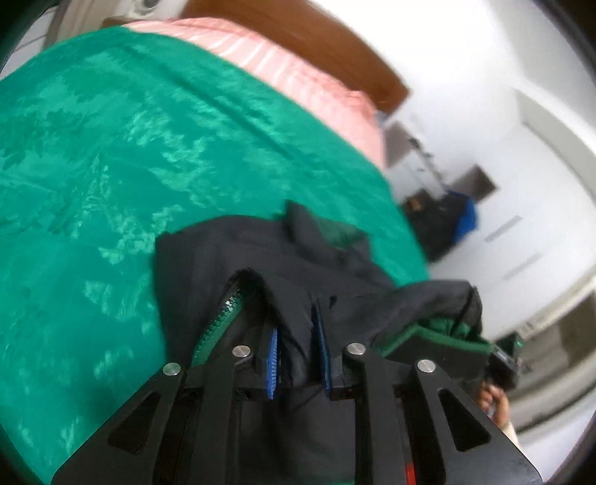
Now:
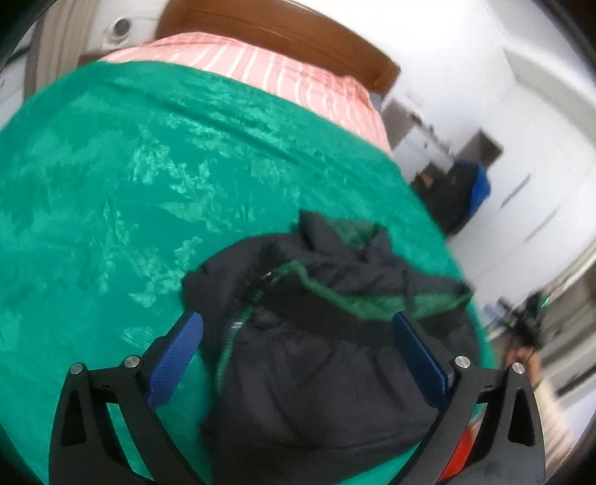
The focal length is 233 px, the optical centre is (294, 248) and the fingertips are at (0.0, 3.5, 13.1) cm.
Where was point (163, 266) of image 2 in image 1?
[138, 227]
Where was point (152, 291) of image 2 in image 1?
[122, 249]
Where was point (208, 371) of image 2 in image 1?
[163, 344]
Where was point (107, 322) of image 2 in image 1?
[69, 271]
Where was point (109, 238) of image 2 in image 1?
[91, 189]
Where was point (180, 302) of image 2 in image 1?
[148, 265]
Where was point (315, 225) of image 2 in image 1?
[299, 218]
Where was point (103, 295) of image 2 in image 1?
[72, 243]
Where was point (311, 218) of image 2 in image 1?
[297, 211]
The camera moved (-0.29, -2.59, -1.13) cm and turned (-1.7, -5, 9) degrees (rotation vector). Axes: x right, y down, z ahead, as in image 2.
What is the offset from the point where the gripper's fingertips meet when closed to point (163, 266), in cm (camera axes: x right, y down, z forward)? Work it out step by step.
In image 1: (138, 227)
Lens distortion: too large to triangulate
Depth ≈ 24.4 cm
Right of the camera ≈ -15.6 cm
Down from the camera ≈ 2.2 cm
Offset = (right, down, depth) - fingertips = (-15.6, 2.2, 24.4) - (0.0, 3.5, 13.1) = (-15.6, -1.3, 11.3) cm
Between the fingers? no
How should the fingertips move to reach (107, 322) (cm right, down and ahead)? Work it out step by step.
In image 1: (69, 271)
Lens distortion: too large to triangulate
Depth ≈ 17.1 cm
Right of the camera ≈ -19.3 cm
Down from the camera ≈ 7.6 cm
Offset = (right, down, depth) - fingertips = (-19.3, 7.6, 17.1) - (0.0, 3.5, 13.1) = (-19.3, 4.1, 4.0) cm
Between the fingers? no
